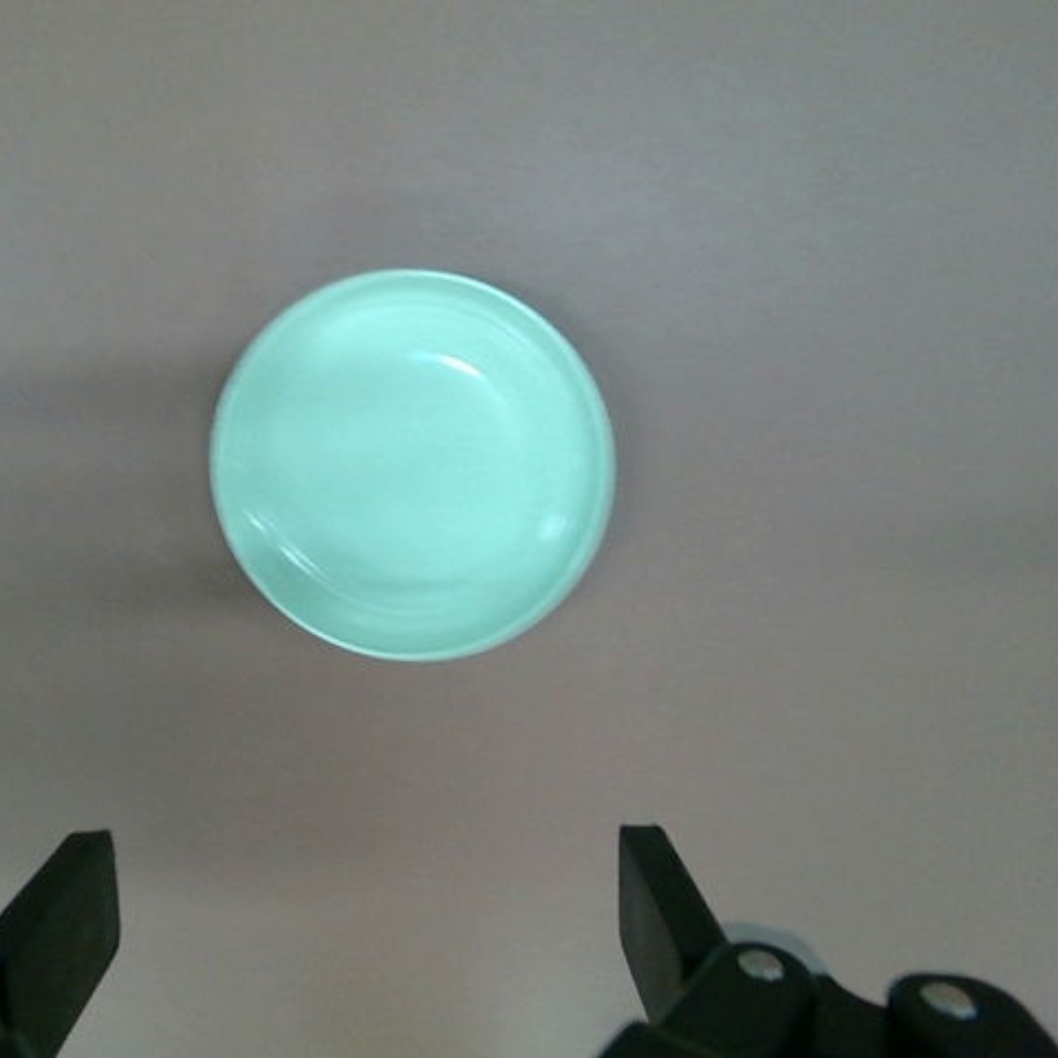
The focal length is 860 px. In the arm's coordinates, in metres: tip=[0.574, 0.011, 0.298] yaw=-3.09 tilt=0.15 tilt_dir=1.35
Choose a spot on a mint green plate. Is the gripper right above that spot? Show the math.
Mint green plate: at (411, 468)
Where the gripper would land: (419, 503)
Gap right in the picture ≈ -0.004 m
Gap up in the picture ≈ 0.018 m
Picture right, in the arm's axes = (cos(yaw), sin(yaw)) = (cos(-3.09), sin(-3.09)) = (-0.999, -0.052)
Picture up, in the arm's axes = (-sin(yaw), cos(yaw)) = (0.052, -0.999)
Move = gap right · picture right + gap up · picture up = -0.004 · (-0.999, -0.052) + 0.018 · (0.052, -0.999) = (0.005, -0.018) m
New position = tip + move = (0.574, 0.011) + (0.005, -0.018) = (0.579, -0.007) m
Length of the move = √(0.005² + (-0.018)²) = 0.019 m
Lined up (within 0.02 m)? 0.019 < 0.02, so yes
